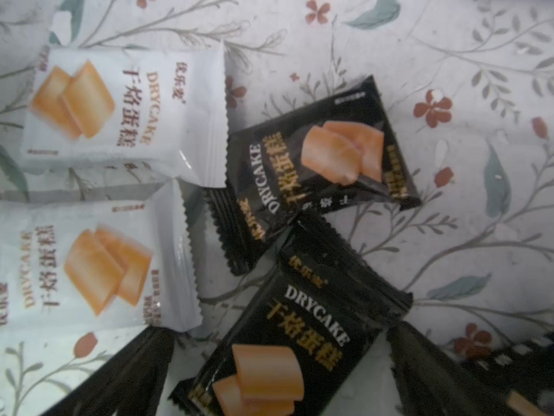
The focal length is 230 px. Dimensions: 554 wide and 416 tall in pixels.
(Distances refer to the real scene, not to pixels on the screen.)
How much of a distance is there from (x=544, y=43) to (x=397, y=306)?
5.36 inches

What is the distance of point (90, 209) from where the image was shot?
0.097 m

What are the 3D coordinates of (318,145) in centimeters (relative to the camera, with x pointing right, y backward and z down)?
(1.6, -8.9, -2.3)

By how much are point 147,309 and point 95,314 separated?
0.017m

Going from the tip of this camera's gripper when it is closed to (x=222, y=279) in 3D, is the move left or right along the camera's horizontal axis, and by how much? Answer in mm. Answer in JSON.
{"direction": "left", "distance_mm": 26}

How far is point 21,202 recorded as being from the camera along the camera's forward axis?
0.347 ft

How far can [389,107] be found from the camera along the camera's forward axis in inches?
4.21

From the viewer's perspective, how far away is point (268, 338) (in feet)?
0.283

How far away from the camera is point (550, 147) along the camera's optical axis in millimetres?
104

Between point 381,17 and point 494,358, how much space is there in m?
0.148

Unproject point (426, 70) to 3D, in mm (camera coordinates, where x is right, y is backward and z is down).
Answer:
(70, -108, -60)

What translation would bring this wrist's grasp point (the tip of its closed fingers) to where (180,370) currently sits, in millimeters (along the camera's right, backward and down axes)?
(-43, -4, 15)

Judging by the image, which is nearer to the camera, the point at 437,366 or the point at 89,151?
the point at 437,366

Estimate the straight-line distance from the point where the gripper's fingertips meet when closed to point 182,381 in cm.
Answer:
4.5

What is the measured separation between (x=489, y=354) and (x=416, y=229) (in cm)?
5.6

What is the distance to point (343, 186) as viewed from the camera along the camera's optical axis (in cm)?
8.8

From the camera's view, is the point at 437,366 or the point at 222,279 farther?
the point at 222,279

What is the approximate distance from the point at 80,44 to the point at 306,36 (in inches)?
4.27

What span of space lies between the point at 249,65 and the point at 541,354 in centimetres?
16.2

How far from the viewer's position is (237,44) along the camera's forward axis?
110mm

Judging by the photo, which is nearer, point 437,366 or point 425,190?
point 437,366

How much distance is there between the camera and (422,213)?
0.339 ft

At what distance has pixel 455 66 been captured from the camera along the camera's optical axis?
108mm

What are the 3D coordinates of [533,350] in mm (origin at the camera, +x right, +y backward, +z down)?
(99, -89, 51)

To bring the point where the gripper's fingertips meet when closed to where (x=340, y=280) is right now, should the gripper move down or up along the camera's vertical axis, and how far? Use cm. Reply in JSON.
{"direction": "up", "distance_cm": 2.3}
